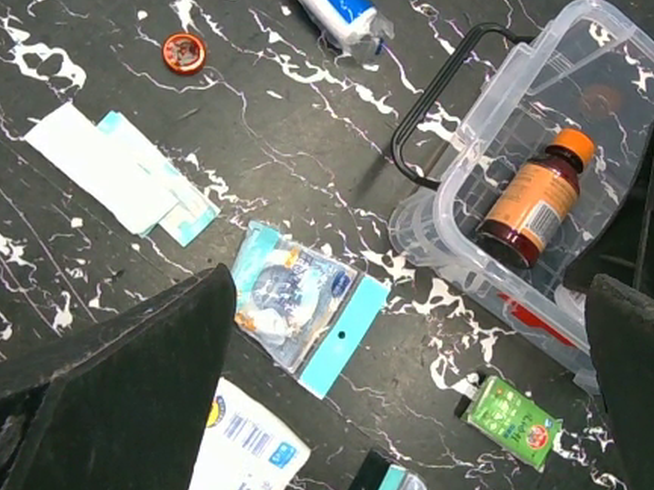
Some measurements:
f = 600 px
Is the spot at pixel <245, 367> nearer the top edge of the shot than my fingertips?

No.

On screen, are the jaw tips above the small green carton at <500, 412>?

Yes.

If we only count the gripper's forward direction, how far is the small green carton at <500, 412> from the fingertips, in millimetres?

Looks like 67 millimetres.

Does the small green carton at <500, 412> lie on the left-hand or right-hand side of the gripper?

Right, as far as I can tell.

